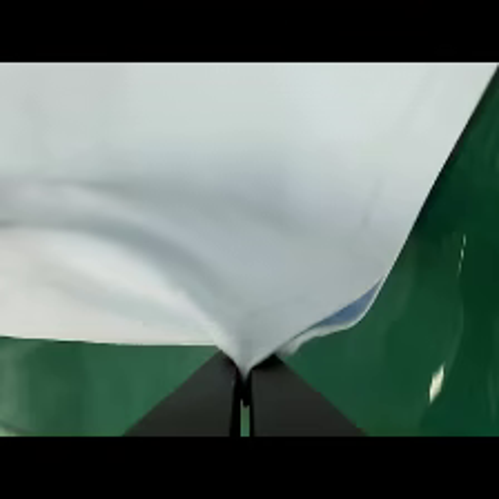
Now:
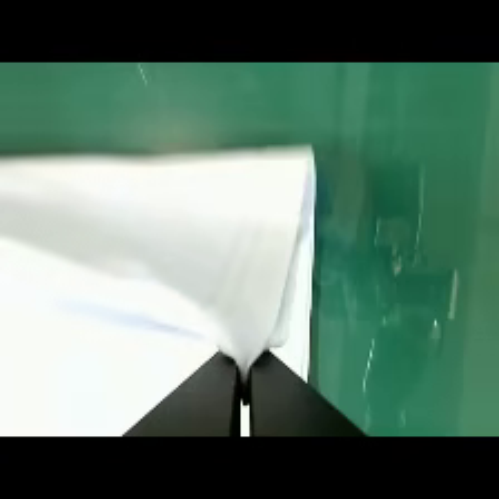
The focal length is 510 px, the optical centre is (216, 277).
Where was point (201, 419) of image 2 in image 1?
on the gripper
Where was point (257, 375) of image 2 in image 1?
on the gripper
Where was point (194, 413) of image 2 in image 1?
on the gripper
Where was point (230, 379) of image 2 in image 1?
on the gripper
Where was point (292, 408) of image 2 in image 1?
on the gripper
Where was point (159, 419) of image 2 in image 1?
on the gripper
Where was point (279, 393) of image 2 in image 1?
on the gripper
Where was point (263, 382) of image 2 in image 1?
on the gripper
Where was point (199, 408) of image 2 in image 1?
on the gripper
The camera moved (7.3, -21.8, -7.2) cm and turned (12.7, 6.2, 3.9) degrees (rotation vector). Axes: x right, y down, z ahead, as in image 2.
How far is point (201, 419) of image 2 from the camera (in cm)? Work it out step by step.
Same point in image 1: it moves with the camera, so can't triangulate
Depth: about 11.0 cm
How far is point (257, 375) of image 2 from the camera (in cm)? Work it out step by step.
Same point in image 1: it moves with the camera, so can't triangulate
Depth: about 13.5 cm
